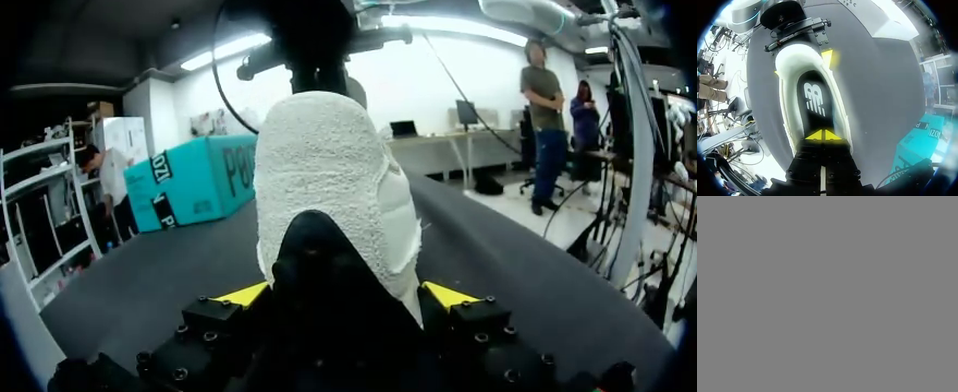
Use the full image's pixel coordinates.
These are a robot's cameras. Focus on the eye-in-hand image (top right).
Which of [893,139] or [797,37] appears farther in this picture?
[893,139]

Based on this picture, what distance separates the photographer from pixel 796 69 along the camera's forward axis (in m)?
0.101

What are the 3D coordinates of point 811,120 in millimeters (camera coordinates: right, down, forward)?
(-23, 35, 139)

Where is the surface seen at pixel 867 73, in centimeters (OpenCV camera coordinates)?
(10.3, -6.2, 18.6)

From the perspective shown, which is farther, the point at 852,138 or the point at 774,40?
the point at 852,138

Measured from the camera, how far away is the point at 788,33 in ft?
0.376

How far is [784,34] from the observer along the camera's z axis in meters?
0.116

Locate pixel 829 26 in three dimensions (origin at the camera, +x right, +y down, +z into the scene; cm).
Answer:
(0.9, -14.4, 12.6)

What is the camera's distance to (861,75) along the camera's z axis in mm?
186

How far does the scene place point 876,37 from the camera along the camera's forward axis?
18.1 centimetres

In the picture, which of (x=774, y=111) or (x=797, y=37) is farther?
(x=774, y=111)

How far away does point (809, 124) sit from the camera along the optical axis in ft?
0.454

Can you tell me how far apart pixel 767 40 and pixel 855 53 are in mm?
262

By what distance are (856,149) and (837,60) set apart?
0.231 meters

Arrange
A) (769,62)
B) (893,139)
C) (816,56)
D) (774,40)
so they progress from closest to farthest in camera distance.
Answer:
(816,56) → (774,40) → (769,62) → (893,139)

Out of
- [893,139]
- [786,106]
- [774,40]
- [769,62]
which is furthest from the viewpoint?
[893,139]

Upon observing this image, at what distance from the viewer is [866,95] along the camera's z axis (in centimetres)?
18.7

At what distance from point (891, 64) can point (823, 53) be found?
0.703ft

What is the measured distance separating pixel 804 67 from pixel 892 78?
9.47 inches

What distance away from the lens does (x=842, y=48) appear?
0.597 ft

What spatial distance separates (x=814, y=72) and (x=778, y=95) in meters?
0.112

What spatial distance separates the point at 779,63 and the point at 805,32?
0.375 ft

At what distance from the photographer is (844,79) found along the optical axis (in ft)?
0.605
